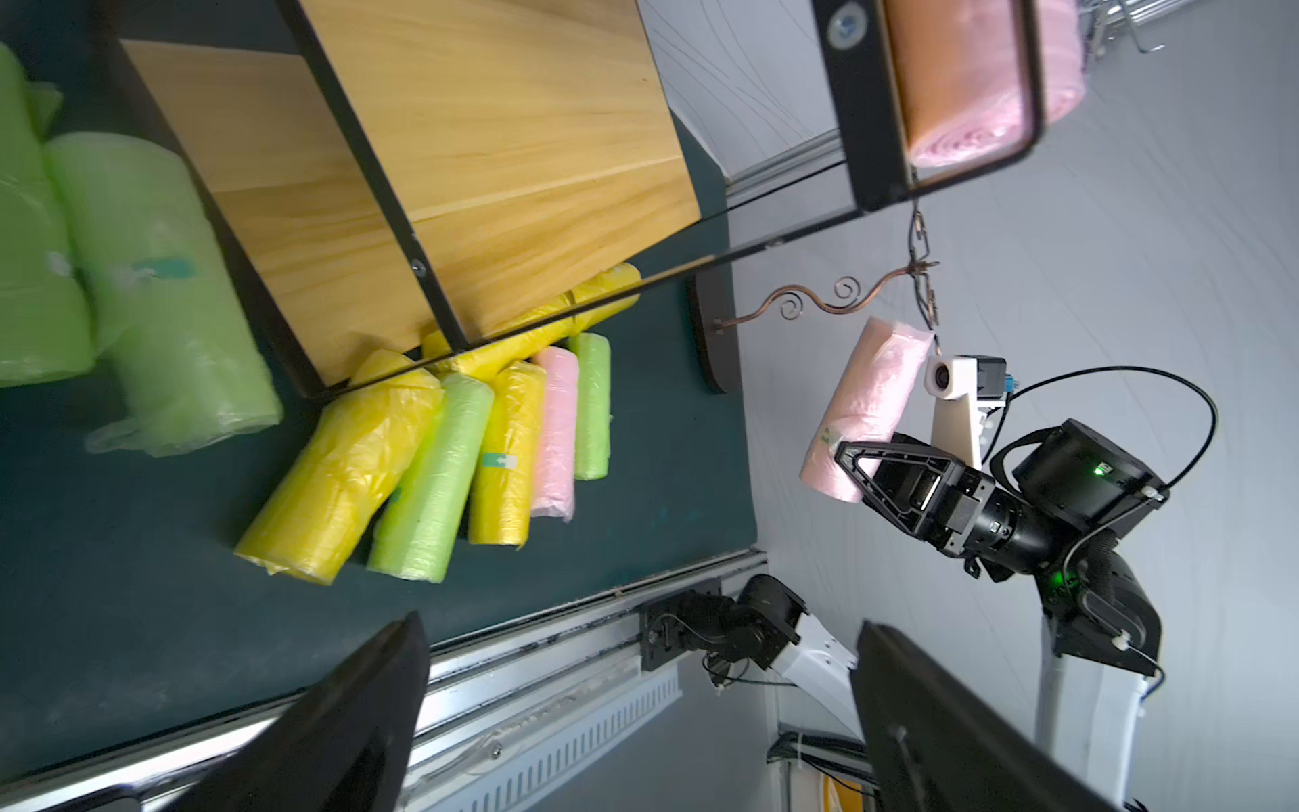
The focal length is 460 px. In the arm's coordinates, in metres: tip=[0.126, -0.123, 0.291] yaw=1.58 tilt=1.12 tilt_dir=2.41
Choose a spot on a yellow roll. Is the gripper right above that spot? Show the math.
Yellow roll: pixel (304, 531)
Where the gripper would land: (233, 569)
Offset right in the image ≈ 0.017 m
Offset up in the image ≈ 0.020 m
Image right, in the arm's axes = (cos(yaw), sin(yaw)) = (cos(1.58), sin(1.58)) = (-0.009, 1.000)
Image up, in the arm's axes = (-sin(yaw), cos(yaw)) = (-1.000, -0.009)
Move = offset right * image right + offset up * image up = 0.017 * (-0.009, 1.000) + 0.020 * (-1.000, -0.009) = (-0.020, 0.017) m
Goal = tip + move = (0.126, -0.123) + (-0.020, 0.017) = (0.106, -0.106) m
Distance to move = sqrt((-0.020)^2 + 0.017^2) = 0.026 m
Lined up (within 0.02 m)? 0.026 >= 0.02, so no
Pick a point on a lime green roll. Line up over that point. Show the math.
Lime green roll: pixel (417, 528)
Where the gripper would land: (233, 569)
Offset right in the image ≈ 0.082 m
Offset up in the image ≈ 0.020 m
Image right, in the arm's axes = (cos(yaw), sin(yaw)) = (cos(1.58), sin(1.58)) = (-0.009, 1.000)
Image up, in the arm's axes = (-sin(yaw), cos(yaw)) = (-1.000, -0.009)
Move = offset right * image right + offset up * image up = 0.082 * (-0.009, 1.000) + 0.020 * (-1.000, -0.009) = (-0.021, 0.082) m
Goal = tip + move = (0.126, -0.123) + (-0.021, 0.082) = (0.105, -0.041) m
Distance to move = sqrt((-0.021)^2 + 0.082^2) = 0.085 m
Lined up already (within 0.02 m)? 0.085 >= 0.02, so no
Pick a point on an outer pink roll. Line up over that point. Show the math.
Outer pink roll: pixel (890, 353)
Where the gripper would land: (233, 569)
Offset right in the image ≈ 0.295 m
Offset up in the image ≈ 0.140 m
Image right, in the arm's axes = (cos(yaw), sin(yaw)) = (cos(1.58), sin(1.58)) = (-0.009, 1.000)
Image up, in the arm's axes = (-sin(yaw), cos(yaw)) = (-1.000, -0.009)
Move = offset right * image right + offset up * image up = 0.295 * (-0.009, 1.000) + 0.140 * (-1.000, -0.009) = (-0.143, 0.294) m
Goal = tip + move = (0.126, -0.123) + (-0.143, 0.294) = (-0.017, 0.171) m
Distance to move = sqrt((-0.143)^2 + 0.294^2) = 0.327 m
Lined up already (within 0.02 m)? 0.327 >= 0.02, so no
